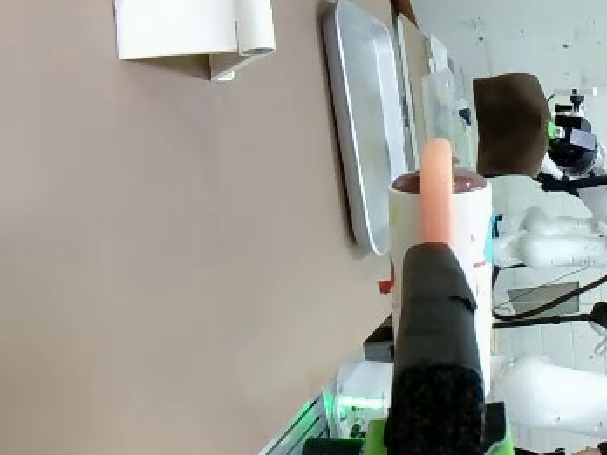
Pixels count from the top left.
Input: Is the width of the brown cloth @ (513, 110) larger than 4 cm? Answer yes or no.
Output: yes
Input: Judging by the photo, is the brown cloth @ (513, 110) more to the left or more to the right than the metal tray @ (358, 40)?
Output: right
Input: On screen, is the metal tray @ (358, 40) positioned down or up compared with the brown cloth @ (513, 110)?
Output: up
